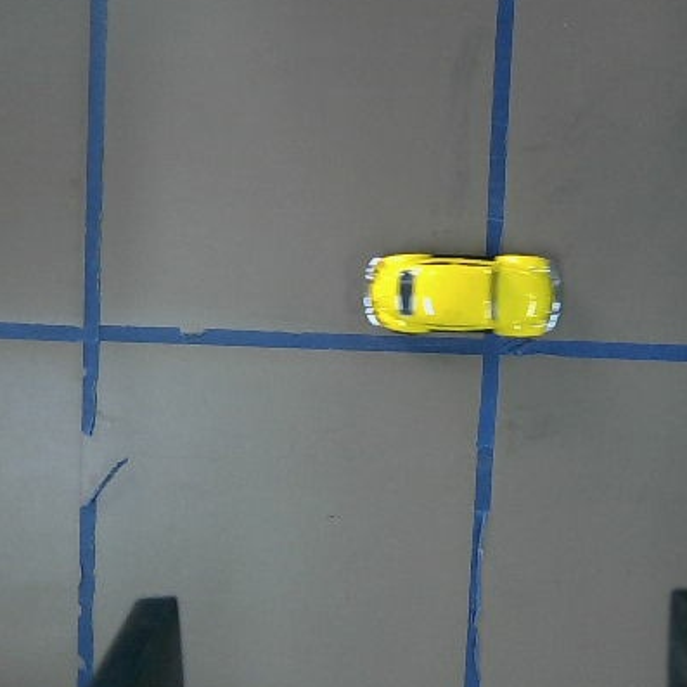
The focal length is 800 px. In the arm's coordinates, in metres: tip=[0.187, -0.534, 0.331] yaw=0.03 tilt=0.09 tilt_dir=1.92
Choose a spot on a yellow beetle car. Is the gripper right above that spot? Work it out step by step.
Yellow beetle car: pixel (419, 293)
Going straight down, the gripper lands at: (398, 411)
Error right in the picture ≈ 0.013 m
Error up in the picture ≈ 0.073 m
Picture right, in the arm's axes = (cos(yaw), sin(yaw)) = (cos(0.03), sin(0.03)) = (1.000, 0.030)
Picture up, in the arm's axes = (-sin(yaw), cos(yaw)) = (-0.030, 1.000)
Move = error right × picture right + error up × picture up = 0.013 × (1.000, 0.030) + 0.073 × (-0.030, 1.000) = (0.011, 0.073) m
Goal = tip + move = (0.187, -0.534) + (0.011, 0.073) = (0.198, -0.461) m
Distance to move = √(0.011² + 0.073²) = 0.074 m
Lined up (within 0.02 m)? 0.074 ≥ 0.02, so no
